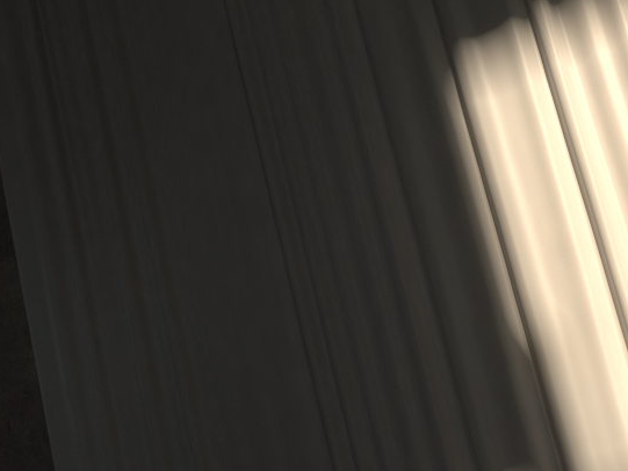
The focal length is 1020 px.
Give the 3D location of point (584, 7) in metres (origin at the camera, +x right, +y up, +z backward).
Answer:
(1.70, 1.41, -6.91)

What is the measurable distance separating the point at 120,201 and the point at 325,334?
86.7 inches

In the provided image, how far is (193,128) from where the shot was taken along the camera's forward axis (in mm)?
8176

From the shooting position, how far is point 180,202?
8.15 m

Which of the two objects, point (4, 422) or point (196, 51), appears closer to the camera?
point (196, 51)

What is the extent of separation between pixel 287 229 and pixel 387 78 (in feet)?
4.14

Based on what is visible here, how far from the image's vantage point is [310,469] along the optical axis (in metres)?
7.23

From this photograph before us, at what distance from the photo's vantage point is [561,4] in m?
7.04

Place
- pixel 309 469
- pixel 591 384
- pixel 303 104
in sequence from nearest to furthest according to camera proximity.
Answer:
1. pixel 591 384
2. pixel 309 469
3. pixel 303 104

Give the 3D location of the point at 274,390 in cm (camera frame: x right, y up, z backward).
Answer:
(-29, -114, -750)

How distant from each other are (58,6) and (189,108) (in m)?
1.80

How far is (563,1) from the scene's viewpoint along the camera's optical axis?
23.0 feet

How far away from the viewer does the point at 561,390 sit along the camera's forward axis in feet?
21.3

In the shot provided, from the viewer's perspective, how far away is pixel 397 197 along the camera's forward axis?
736 centimetres

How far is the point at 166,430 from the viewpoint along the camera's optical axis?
7.89 meters

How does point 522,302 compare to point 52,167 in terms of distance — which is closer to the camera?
point 522,302

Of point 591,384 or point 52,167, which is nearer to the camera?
point 591,384

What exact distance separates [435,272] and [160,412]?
2.50 meters

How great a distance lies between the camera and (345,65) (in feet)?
24.9

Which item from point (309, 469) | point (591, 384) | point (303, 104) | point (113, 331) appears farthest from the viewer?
point (113, 331)

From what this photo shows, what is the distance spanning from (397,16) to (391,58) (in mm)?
304

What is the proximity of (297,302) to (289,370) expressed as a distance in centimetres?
51

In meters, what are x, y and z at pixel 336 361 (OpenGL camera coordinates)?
(0.16, -0.89, -7.23)
